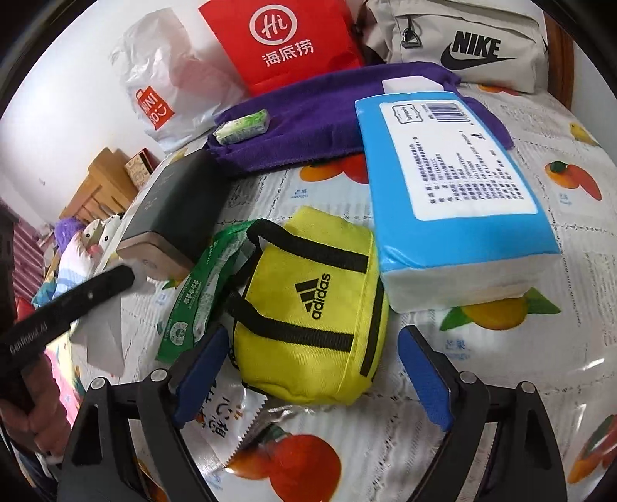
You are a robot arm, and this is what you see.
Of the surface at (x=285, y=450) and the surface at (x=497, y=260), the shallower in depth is the surface at (x=497, y=260).
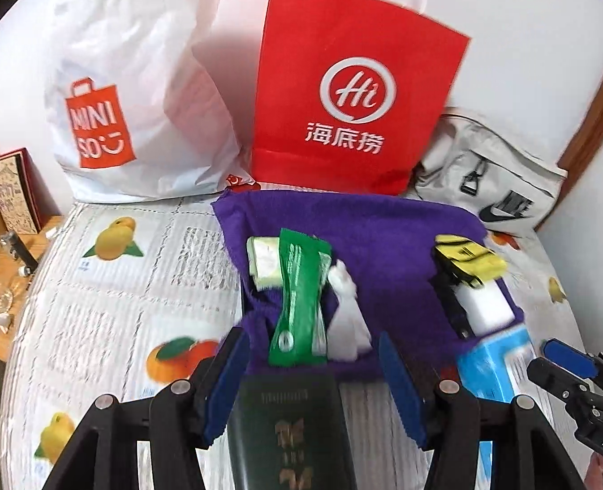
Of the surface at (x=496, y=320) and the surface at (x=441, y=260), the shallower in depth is the surface at (x=496, y=320).
